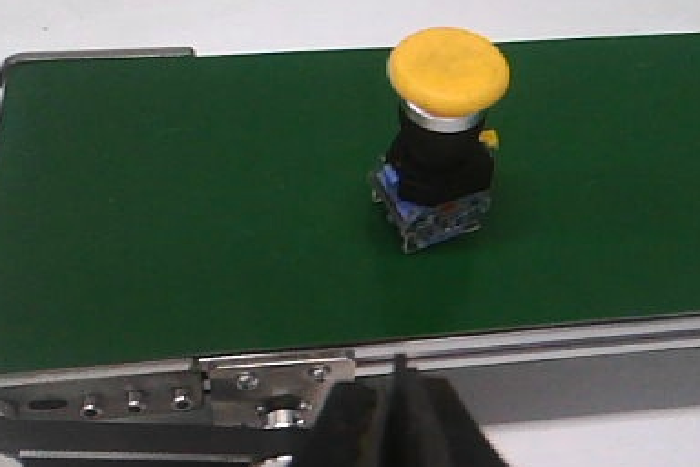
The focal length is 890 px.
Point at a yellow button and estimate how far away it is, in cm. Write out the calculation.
Pixel: (449, 72)
Edge pixels: (389, 72), (509, 72)
Apparent size = 509 - 389 = 120 px
True size ~ 3.7 cm
Depth = focal length * true size / apparent size = 890 * 3.7 / 120 = 27.4 cm
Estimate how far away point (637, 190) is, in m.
0.35
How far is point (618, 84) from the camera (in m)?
0.39
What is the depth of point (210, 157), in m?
0.35
